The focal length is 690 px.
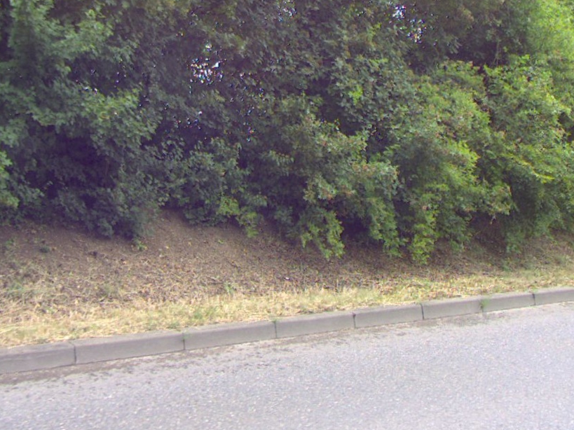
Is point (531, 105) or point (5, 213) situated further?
point (531, 105)

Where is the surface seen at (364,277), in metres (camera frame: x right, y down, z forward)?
(0.95, 0.76, 9.26)

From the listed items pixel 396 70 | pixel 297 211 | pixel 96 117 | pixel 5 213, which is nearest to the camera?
pixel 96 117

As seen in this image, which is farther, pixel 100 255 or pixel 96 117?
pixel 100 255

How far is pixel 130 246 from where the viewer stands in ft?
26.4

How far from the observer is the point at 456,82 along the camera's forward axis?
459 inches

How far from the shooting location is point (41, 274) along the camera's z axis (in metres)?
6.86

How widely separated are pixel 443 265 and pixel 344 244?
1.50 metres

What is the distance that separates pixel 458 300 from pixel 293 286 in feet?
5.93

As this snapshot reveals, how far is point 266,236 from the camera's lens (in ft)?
30.9

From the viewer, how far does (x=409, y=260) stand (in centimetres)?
1041

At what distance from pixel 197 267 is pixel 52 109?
9.13ft

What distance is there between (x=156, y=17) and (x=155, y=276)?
2723 millimetres

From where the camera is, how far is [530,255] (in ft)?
40.1

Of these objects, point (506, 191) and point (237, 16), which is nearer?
point (237, 16)

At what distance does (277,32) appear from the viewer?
365 inches

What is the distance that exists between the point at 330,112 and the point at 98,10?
4.59m

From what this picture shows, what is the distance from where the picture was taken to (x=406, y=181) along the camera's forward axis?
35.4ft

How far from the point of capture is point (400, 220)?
1056 cm

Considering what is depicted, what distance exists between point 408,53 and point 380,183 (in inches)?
134

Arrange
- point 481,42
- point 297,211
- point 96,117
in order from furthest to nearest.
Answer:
point 481,42
point 297,211
point 96,117

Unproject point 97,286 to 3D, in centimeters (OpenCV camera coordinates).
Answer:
(-196, 72, 700)

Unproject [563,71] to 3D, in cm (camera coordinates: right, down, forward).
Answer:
(445, -230, 1244)
